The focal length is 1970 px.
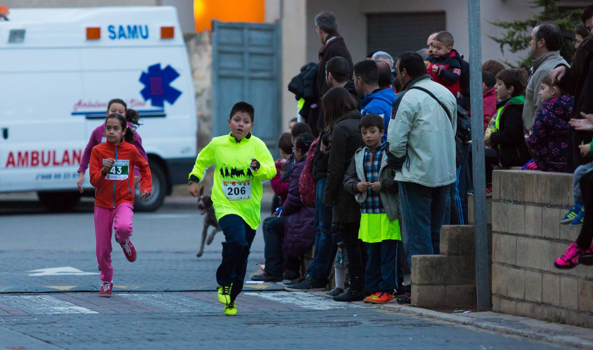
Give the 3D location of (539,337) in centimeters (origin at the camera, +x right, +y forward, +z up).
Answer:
(156, 1260, -104)

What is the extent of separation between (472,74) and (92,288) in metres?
4.73

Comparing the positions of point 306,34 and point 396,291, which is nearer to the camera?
point 396,291

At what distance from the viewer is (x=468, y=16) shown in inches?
577

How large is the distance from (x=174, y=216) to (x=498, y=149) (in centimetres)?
1868

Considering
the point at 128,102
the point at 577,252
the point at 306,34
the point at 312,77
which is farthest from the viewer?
the point at 306,34

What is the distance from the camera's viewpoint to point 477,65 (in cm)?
1457

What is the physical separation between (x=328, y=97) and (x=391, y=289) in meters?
1.74

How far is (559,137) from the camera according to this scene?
1375 centimetres

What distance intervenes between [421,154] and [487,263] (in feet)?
3.25

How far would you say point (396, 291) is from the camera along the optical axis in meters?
16.2

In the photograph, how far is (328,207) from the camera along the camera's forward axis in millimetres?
17031

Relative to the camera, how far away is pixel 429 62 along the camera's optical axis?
18.3m

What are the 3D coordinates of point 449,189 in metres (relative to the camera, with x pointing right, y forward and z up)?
(1.19, 15.39, -0.11)

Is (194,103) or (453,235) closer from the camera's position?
(453,235)

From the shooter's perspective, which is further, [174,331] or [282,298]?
[282,298]

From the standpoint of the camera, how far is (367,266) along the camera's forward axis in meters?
16.1

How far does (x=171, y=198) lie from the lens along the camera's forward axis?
140 feet

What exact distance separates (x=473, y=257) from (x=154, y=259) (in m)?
8.92

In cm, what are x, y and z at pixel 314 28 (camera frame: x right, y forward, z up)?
(39, 4328, 323)

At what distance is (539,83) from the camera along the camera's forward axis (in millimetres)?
15445

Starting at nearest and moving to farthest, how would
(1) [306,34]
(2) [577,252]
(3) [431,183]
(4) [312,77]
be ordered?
(2) [577,252], (3) [431,183], (4) [312,77], (1) [306,34]

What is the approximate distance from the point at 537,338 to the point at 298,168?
6.25 metres
